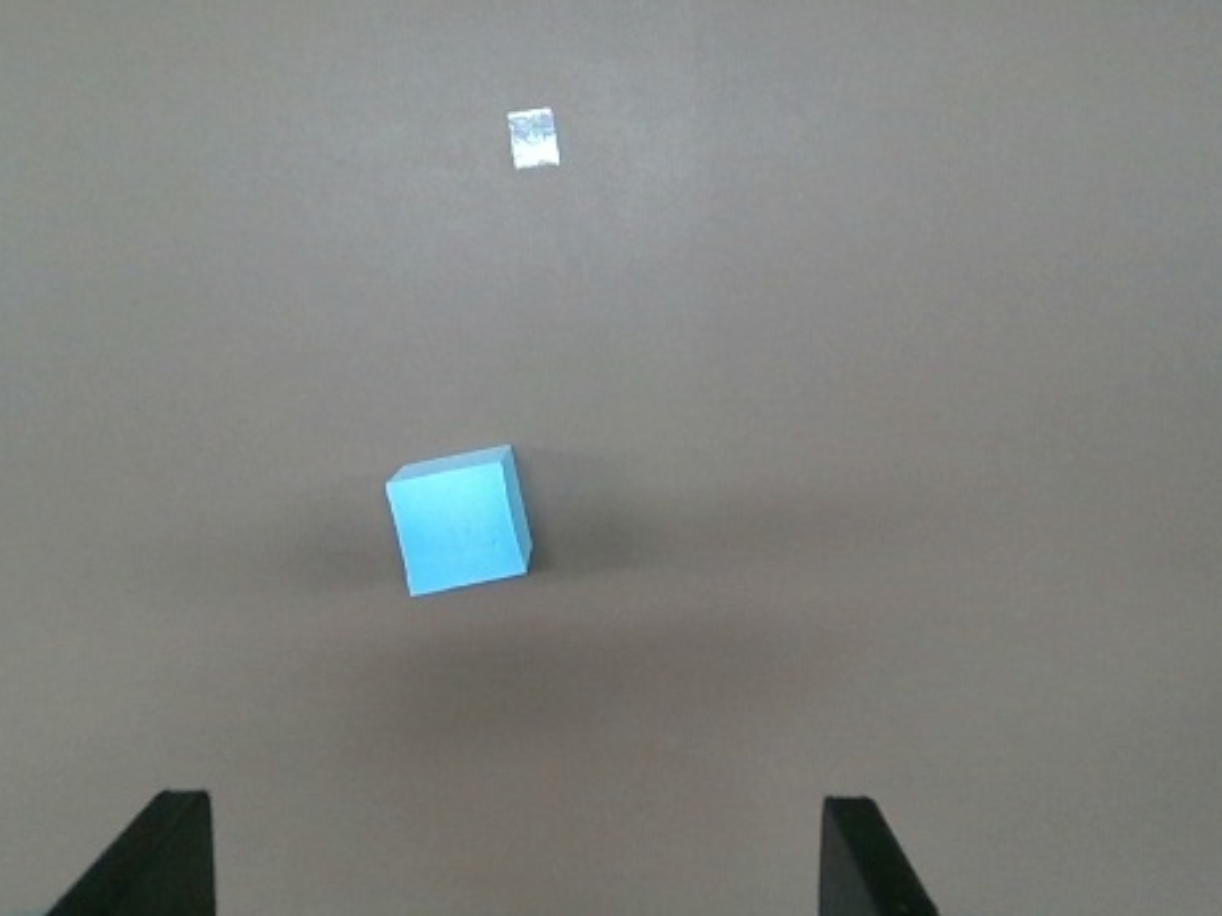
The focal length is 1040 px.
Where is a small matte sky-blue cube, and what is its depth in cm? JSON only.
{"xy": [456, 507], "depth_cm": 52.3}
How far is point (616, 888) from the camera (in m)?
0.61
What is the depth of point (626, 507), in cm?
58.3
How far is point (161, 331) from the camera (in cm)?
56.8
